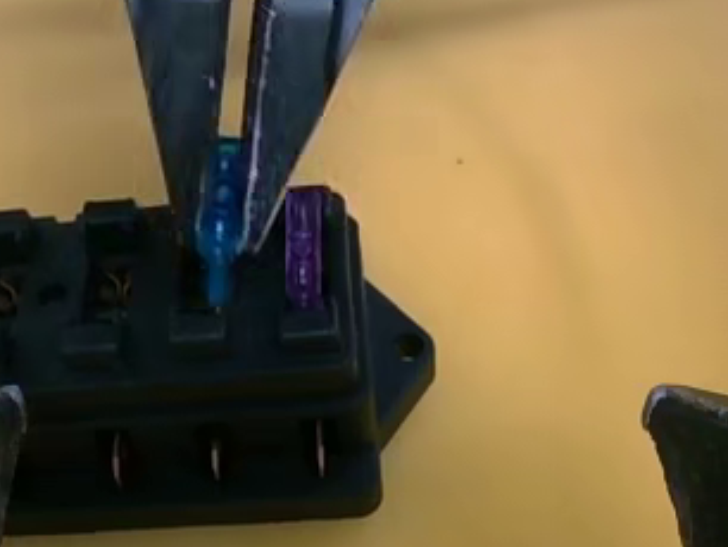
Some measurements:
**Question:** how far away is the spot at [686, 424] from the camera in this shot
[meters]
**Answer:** 0.097

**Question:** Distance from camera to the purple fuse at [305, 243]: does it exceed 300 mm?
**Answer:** no

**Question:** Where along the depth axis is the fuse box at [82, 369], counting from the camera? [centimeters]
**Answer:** 12.5

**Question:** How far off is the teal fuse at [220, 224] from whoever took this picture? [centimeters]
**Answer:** 13.1

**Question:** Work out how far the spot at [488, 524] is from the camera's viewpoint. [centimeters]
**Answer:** 13.6

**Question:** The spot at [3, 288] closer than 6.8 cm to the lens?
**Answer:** no

